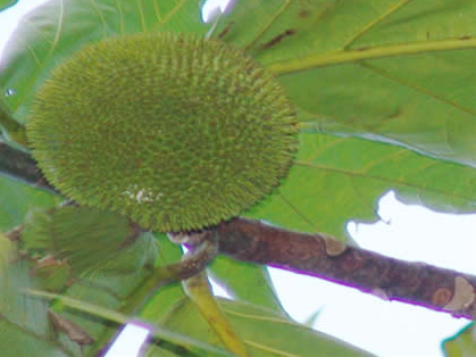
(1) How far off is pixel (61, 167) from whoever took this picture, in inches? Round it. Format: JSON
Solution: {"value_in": 33}
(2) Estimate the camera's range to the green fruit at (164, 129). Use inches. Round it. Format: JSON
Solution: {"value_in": 32}
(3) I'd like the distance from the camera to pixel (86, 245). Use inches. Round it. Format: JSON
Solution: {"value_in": 33}
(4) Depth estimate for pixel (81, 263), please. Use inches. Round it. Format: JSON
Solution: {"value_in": 33}
